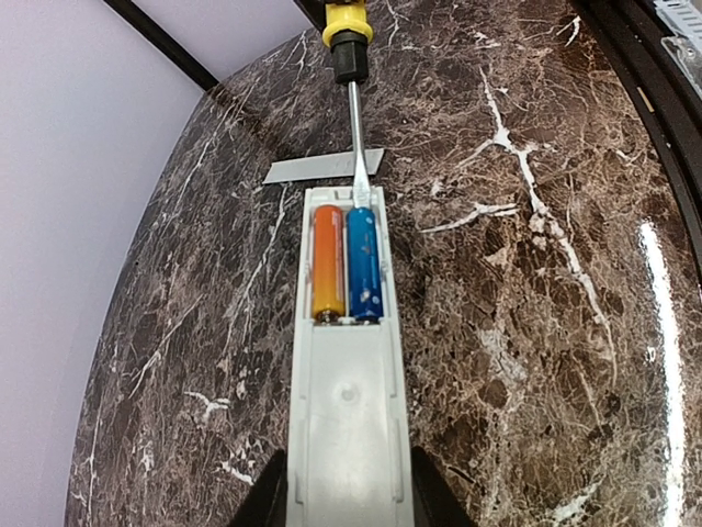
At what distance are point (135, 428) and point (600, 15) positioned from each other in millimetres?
658

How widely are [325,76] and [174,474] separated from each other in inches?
19.59

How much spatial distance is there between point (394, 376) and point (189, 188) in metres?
0.53

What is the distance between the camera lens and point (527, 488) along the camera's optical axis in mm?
155

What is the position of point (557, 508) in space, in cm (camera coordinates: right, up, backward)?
(10.9, -12.3, -14.1)

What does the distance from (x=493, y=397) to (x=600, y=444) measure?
6.7 centimetres

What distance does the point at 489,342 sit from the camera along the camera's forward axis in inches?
8.06

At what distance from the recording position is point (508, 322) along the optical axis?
8.02 inches

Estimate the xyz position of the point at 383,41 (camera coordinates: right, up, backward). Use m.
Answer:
(0.053, 0.289, -0.427)

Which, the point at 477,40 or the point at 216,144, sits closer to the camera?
the point at 477,40

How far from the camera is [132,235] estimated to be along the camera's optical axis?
623 millimetres

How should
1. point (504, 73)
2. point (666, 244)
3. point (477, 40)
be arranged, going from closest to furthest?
point (666, 244)
point (504, 73)
point (477, 40)

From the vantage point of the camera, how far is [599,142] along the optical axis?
0.21 m

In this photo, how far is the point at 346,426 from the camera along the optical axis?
84 millimetres

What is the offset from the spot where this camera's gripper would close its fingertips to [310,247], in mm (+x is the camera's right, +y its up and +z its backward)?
(-13, 60, -31)

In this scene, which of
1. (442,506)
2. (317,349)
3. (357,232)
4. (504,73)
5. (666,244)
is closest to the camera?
(442,506)

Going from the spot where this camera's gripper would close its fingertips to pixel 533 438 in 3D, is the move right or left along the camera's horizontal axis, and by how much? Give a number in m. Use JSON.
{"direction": "right", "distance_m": 0.099}

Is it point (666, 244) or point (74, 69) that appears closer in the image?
point (666, 244)

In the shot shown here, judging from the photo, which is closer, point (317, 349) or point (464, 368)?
point (317, 349)

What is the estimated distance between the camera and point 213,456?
27.8 cm

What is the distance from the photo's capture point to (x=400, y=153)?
12.36 inches

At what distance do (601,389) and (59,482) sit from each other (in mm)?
700

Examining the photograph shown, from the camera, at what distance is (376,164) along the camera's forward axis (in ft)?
1.06

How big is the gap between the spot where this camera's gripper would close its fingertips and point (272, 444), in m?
0.19

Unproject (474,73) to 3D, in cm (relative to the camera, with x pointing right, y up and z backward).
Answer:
(12.5, 18.2, -31.0)

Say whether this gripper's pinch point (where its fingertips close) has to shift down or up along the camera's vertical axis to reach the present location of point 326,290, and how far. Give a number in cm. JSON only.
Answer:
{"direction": "up", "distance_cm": 4.7}

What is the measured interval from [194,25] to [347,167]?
642 millimetres
